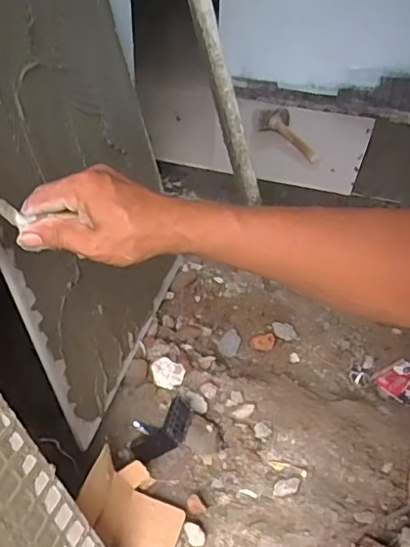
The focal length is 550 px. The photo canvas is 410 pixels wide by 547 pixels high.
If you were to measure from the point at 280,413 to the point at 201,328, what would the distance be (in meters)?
0.25

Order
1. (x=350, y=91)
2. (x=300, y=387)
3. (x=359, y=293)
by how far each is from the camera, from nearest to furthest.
(x=359, y=293) → (x=300, y=387) → (x=350, y=91)

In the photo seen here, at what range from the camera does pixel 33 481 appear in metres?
0.50

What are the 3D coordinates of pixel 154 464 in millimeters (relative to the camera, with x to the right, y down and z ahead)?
(-69, 259, 748)

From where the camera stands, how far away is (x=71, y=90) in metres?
0.79

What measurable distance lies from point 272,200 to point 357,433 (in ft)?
2.66

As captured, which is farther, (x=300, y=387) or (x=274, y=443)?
(x=300, y=387)

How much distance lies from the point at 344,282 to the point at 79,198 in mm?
210

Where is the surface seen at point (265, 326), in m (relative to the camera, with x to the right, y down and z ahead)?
(0.118, 0.102, 1.065)

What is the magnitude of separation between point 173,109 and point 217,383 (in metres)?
1.12

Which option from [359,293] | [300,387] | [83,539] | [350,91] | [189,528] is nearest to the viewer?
[359,293]

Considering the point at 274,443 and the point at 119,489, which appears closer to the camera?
the point at 119,489

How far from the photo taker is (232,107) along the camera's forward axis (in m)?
0.96

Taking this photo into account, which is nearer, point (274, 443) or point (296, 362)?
point (274, 443)

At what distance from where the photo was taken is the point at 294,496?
27.77 inches

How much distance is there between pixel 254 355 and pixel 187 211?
0.62 m

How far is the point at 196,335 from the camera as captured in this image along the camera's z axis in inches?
39.05

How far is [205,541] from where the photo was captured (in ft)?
2.10

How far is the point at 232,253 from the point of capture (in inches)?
16.64

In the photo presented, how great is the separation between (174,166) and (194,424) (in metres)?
0.87

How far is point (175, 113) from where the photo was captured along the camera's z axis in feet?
5.71

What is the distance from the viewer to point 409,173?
1637 millimetres

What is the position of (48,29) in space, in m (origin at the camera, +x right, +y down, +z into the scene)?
(-0.211, -0.329, 0.745)
